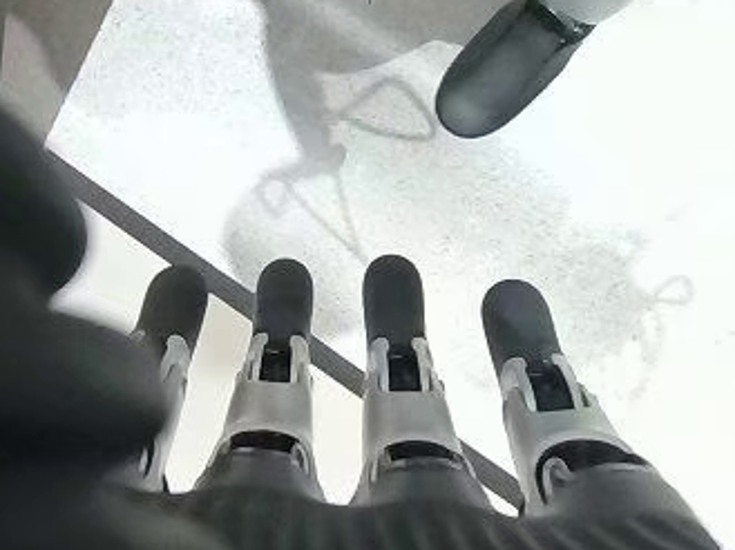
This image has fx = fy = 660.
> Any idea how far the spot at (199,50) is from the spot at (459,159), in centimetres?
The distance is about 24.4 centimetres.
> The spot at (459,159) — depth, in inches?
Depth: 22.6 inches.
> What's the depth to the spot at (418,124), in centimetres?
57.0 centimetres from the camera.
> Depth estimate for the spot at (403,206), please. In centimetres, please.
Looks like 58.4 centimetres.
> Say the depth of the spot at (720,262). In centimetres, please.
Around 56.9 centimetres.
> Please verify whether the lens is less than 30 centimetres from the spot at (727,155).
no
